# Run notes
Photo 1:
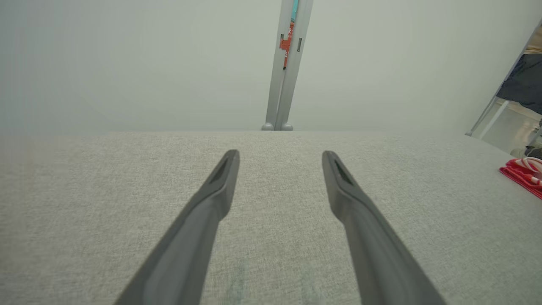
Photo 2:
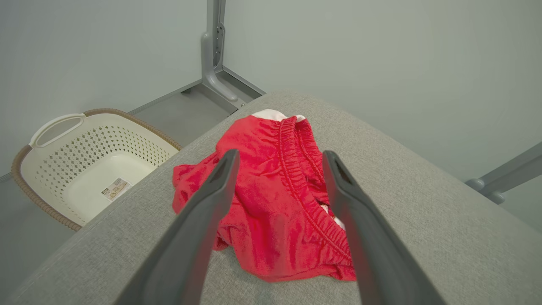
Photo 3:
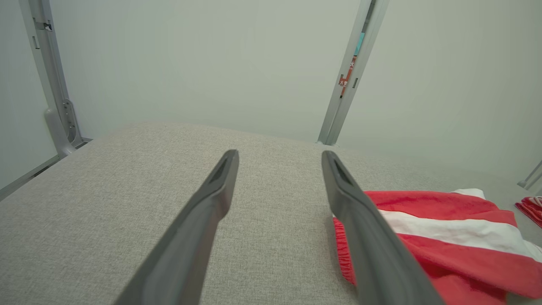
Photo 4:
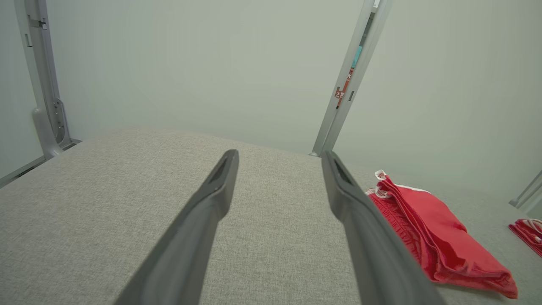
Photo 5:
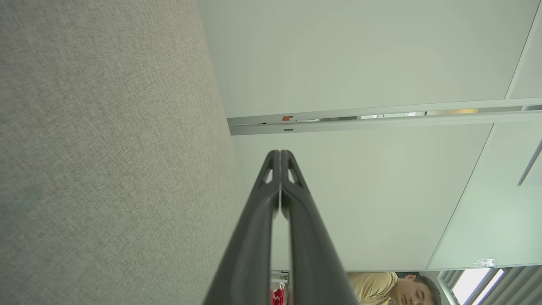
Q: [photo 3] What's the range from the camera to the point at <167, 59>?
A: Its depth is about 69.0 centimeters.
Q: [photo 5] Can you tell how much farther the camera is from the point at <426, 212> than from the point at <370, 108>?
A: I'd say 25.0 centimeters.
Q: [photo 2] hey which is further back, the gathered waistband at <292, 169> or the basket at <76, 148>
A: The basket sits farther back.
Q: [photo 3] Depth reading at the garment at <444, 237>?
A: Looks like 22.7 centimeters.
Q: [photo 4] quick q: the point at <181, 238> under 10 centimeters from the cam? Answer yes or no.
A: yes
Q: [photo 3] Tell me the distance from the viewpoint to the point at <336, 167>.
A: About 9.2 centimeters.
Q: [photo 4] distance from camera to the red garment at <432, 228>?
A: I'd estimate 24.8 centimeters.
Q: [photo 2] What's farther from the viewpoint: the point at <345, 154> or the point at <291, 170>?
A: That would be the point at <345, 154>.
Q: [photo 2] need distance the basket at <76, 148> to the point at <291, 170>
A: Roughly 58.0 centimeters.
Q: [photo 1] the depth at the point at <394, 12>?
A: 58.6 centimeters, roughly.
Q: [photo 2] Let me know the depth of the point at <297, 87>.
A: Somewhere near 73.2 centimeters.
